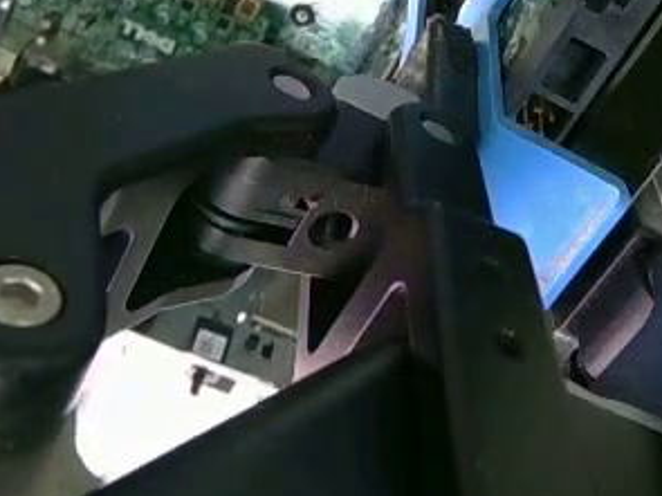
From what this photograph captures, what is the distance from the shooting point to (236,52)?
0.11m

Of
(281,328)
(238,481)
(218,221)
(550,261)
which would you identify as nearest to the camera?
(238,481)

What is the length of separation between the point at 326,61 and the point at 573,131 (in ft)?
1.04

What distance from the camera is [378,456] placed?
0.241 feet

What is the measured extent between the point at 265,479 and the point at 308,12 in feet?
1.23

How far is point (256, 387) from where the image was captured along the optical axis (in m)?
0.35

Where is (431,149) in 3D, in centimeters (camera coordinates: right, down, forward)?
(1.3, -1.3, 11.4)

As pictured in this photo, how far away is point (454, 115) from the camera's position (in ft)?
0.41

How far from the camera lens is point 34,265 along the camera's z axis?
0.243 ft

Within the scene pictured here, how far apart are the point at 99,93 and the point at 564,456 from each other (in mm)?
58

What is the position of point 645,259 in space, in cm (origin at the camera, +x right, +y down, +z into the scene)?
(4.6, 0.2, 12.5)

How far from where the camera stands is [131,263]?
9.9 centimetres

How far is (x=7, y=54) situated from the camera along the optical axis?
0.43 metres

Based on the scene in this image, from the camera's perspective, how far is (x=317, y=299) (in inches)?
4.40

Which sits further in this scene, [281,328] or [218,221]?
[281,328]

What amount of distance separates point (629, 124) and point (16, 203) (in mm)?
88

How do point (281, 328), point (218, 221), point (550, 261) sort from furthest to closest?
point (281, 328) → point (550, 261) → point (218, 221)

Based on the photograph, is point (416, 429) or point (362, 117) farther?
point (362, 117)

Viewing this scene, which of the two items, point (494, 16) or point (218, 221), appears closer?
point (218, 221)

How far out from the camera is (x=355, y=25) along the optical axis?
1.382ft

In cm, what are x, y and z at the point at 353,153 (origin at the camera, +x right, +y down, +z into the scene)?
(0.3, -1.2, 11.4)

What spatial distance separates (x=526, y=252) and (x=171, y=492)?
0.150 ft
